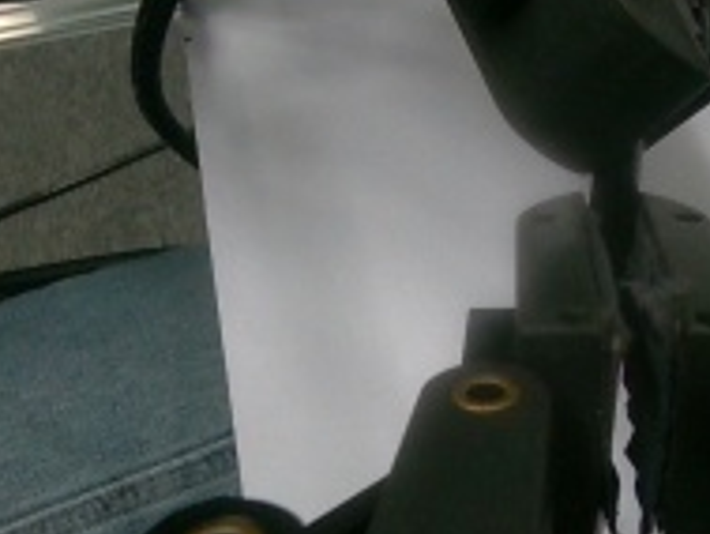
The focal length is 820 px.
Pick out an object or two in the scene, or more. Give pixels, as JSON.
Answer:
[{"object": "thin dark pen", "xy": [614, 182]}]

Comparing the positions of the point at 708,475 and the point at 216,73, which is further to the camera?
the point at 216,73

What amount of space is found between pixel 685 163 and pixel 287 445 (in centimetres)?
12.4

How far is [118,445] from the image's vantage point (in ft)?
0.959

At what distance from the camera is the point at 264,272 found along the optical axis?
21.7 cm

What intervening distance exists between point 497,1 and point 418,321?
4.67 inches

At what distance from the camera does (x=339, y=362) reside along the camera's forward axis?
0.656 ft

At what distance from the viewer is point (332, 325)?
205 millimetres

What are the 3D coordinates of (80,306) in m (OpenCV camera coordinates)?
(-0.097, 0.014, 0.326)

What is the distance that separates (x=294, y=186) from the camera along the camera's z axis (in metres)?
0.230

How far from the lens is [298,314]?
0.686ft

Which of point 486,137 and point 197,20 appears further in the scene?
point 197,20

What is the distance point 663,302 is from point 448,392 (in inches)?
0.93

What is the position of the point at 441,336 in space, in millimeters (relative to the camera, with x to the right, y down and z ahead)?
(21, 17, 197)

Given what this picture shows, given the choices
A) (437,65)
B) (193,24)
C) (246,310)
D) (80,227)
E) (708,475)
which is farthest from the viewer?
(80,227)

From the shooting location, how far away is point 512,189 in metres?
0.215

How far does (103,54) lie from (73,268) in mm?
966

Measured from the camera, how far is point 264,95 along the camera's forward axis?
0.821 feet
